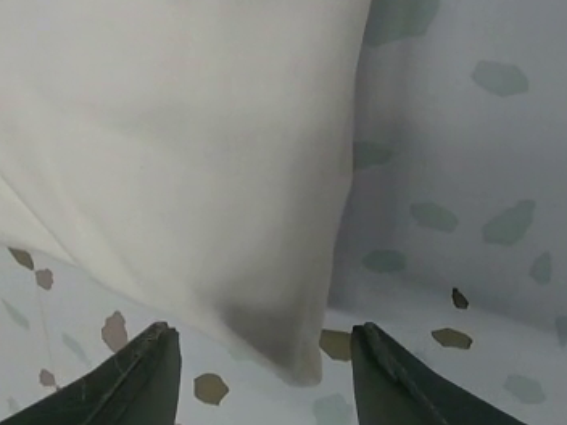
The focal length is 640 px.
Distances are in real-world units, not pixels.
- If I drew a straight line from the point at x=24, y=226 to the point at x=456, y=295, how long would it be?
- Best guess: 13.2 centimetres.
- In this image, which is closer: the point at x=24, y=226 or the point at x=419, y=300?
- The point at x=419, y=300, I think.
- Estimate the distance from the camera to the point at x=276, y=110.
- About 13.7 centimetres.
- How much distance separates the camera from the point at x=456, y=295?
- The depth is 16.1 centimetres.
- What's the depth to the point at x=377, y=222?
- Roughly 16.3 centimetres.
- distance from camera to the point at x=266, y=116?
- 13.9 centimetres.
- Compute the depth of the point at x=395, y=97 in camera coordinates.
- About 14.8 centimetres from the camera.
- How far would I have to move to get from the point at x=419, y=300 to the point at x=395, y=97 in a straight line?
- Approximately 5.4 centimetres.
